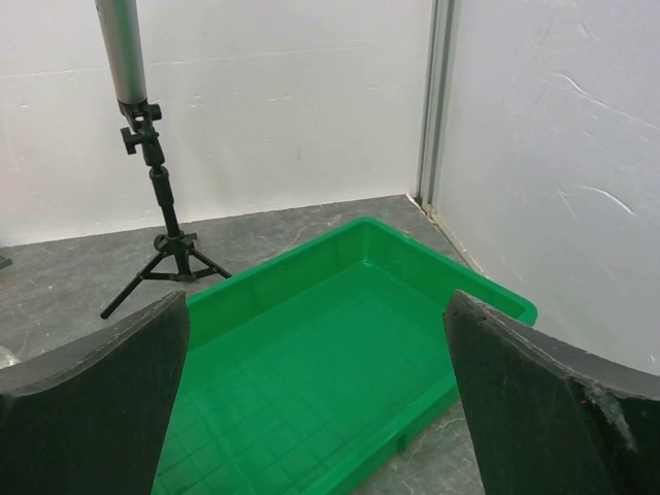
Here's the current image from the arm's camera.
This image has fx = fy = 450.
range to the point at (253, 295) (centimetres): 49.4
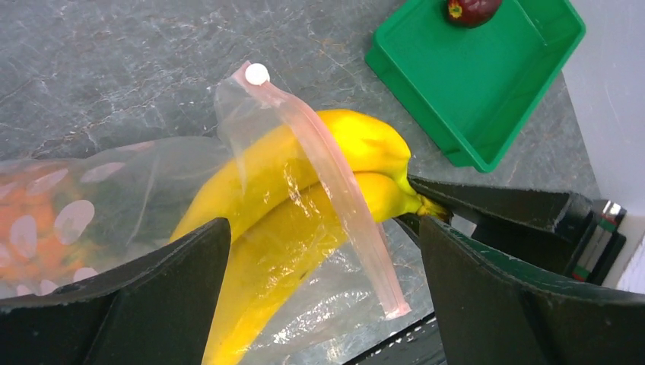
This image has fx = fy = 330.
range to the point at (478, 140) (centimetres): 51.3
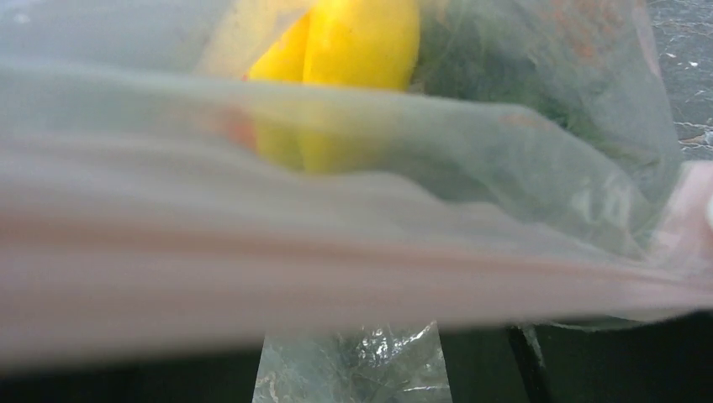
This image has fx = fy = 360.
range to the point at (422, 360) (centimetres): 14.7
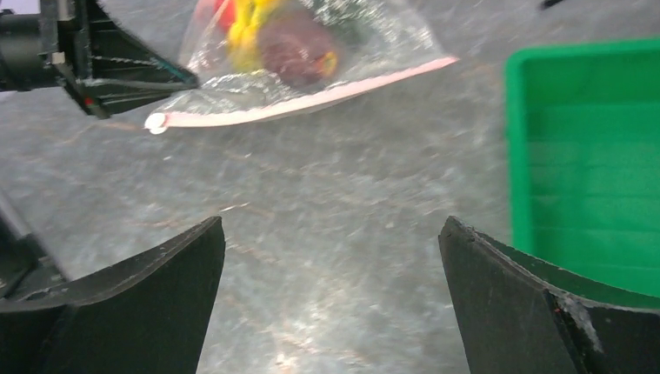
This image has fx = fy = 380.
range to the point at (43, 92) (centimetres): 56.5
